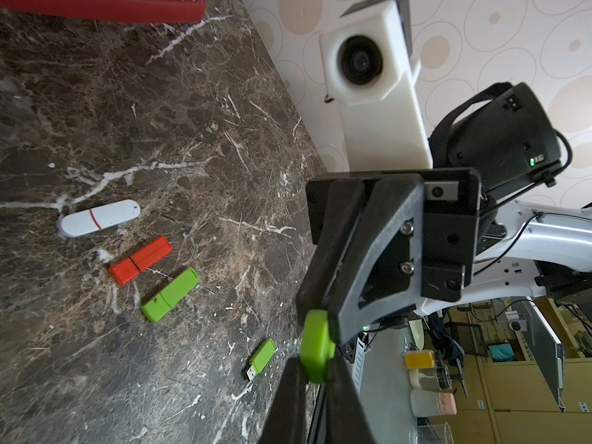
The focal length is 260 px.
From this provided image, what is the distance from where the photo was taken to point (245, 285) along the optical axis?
34.8cm

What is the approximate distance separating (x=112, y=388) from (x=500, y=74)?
30.64 inches

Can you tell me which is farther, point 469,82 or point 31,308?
point 469,82

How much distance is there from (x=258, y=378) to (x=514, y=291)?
0.400 m

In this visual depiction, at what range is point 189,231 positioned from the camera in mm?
304

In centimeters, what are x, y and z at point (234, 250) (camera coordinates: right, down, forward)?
(-8.0, 3.6, 34.9)

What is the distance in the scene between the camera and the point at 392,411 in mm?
608

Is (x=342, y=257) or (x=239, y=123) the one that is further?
(x=239, y=123)

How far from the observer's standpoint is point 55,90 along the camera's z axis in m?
0.238

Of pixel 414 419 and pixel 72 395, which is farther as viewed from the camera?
pixel 414 419

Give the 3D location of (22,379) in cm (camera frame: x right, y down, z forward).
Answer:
(-17.4, 9.4, 17.7)

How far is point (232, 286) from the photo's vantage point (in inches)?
13.06

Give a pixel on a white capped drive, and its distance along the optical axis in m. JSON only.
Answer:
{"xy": [100, 217], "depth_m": 0.230}

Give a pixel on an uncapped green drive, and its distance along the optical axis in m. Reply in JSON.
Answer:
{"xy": [261, 359], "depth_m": 0.325}

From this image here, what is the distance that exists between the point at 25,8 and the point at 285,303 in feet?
1.270

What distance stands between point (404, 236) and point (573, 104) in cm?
69.1

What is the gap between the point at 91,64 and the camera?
269mm

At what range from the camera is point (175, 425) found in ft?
0.779

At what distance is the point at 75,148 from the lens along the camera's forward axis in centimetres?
23.8
